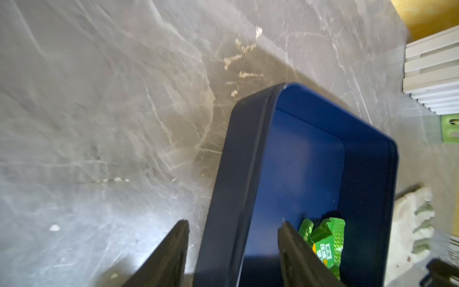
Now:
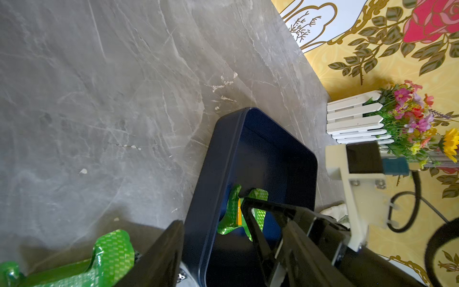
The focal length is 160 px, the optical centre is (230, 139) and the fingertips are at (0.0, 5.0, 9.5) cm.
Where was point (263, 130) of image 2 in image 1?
[305, 111]
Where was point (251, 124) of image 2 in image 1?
[287, 105]
